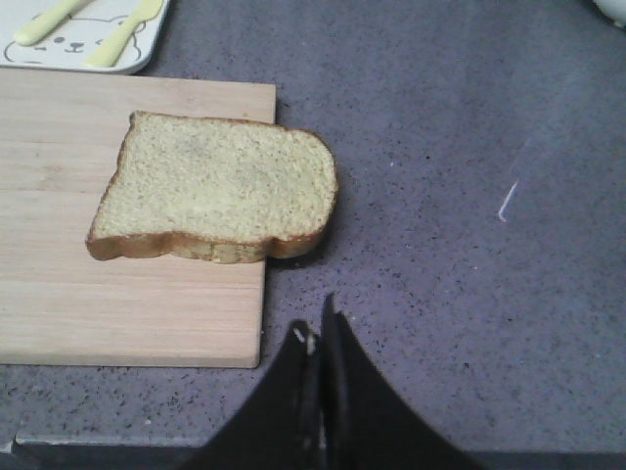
the bread side relative to gripper (left/right) = Left.
sensor-to-bread distance = 30.1 centimetres.
